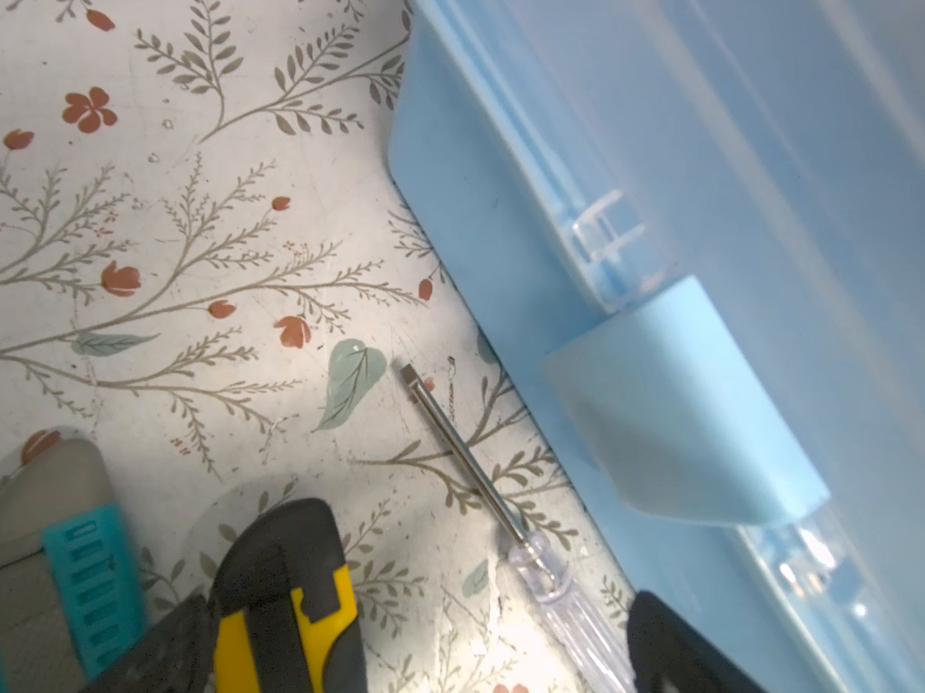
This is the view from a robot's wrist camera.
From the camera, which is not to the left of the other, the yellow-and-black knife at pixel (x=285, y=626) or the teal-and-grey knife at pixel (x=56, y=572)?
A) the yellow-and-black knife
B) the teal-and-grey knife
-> A
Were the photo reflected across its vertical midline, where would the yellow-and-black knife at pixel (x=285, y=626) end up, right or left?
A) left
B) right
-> B
